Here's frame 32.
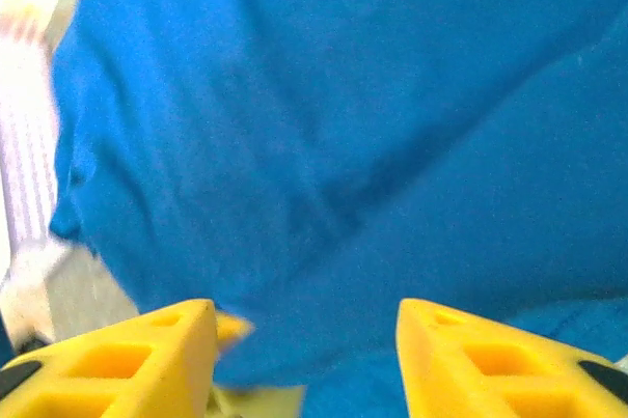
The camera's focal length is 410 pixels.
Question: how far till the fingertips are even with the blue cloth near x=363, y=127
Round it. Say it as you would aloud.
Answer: Twelve centimetres.

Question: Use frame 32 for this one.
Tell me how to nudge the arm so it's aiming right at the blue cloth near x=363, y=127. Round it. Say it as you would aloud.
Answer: Three centimetres to the right and zero centimetres up.

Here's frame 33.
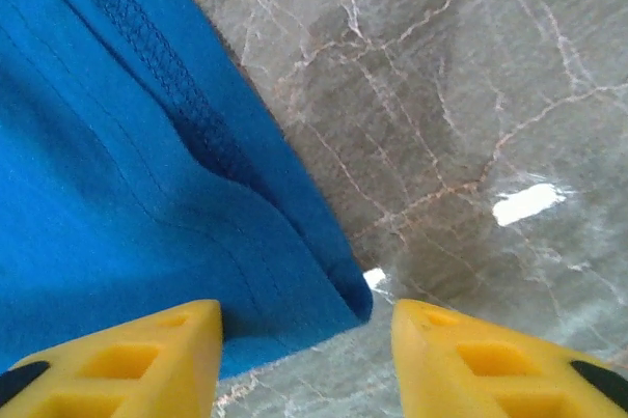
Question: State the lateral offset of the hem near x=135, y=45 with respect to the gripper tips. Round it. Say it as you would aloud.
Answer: Four centimetres to the left.

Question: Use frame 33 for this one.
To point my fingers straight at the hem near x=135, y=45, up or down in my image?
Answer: Up.

